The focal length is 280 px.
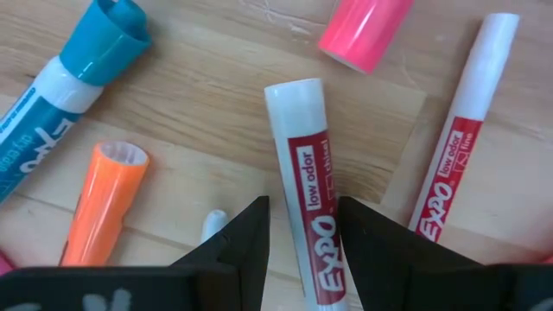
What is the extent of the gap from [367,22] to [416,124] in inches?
1.60

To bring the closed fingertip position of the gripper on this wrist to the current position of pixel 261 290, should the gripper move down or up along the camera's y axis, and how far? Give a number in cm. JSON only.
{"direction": "down", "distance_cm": 2.1}

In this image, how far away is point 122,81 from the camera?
0.104 metres

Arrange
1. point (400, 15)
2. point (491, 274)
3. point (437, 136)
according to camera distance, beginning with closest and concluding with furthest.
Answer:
point (491, 274) → point (400, 15) → point (437, 136)

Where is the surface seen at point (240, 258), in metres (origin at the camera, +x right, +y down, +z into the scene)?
(-0.008, 0.022, 0.061)

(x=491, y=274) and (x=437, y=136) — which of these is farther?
(x=437, y=136)

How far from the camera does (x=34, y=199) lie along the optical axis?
125 mm

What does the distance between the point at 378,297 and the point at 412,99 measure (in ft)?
0.206

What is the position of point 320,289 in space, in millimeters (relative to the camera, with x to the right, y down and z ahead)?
(15, 47, 99)

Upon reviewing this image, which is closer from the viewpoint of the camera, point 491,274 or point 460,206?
point 491,274

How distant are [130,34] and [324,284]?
0.344ft

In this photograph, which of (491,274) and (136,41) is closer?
(491,274)

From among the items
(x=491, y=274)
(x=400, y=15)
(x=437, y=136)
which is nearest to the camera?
(x=491, y=274)

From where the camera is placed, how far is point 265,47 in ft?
0.310

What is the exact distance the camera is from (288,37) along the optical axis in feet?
0.304

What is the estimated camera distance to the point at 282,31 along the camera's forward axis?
92mm

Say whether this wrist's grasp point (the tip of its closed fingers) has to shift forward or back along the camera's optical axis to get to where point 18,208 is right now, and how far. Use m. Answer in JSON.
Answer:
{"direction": "forward", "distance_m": 0.018}

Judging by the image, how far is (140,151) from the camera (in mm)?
110

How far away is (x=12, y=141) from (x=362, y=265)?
0.408ft

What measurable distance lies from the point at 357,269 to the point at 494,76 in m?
0.070

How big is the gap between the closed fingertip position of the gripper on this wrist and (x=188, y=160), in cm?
4.9

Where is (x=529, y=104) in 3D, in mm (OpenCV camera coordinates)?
(82, -17, 90)

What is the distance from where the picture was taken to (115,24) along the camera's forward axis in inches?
3.29

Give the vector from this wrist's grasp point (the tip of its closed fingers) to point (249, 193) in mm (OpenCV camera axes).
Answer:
(-22, -4, 2)

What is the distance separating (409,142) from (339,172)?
2.7 centimetres

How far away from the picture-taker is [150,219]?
12.0 cm

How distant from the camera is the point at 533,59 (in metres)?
0.086
